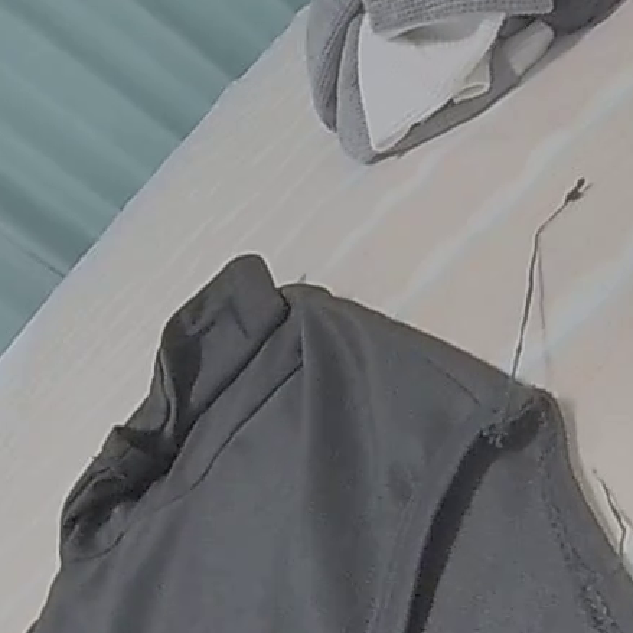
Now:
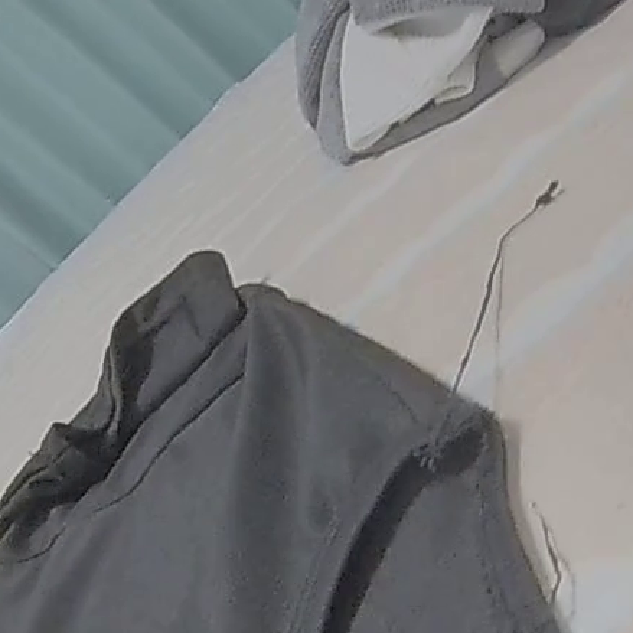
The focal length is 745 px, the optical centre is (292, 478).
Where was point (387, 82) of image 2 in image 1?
[405, 86]
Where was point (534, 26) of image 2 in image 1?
[543, 26]
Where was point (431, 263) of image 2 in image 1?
[470, 257]
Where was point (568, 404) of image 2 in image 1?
[615, 382]
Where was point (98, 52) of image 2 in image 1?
[92, 57]
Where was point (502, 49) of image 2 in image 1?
[513, 49]
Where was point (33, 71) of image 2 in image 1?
[29, 80]
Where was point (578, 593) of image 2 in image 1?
out of view
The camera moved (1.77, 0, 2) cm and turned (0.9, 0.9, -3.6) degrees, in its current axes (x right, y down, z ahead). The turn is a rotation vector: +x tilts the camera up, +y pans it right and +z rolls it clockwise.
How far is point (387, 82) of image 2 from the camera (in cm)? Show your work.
Same point in image 1: (405, 86)
Lens distortion: too large to triangulate
Estimated depth ≈ 30.4 cm
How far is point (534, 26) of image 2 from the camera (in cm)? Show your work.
Same point in image 1: (543, 26)
Lens distortion: too large to triangulate
Estimated depth ≈ 26.9 cm
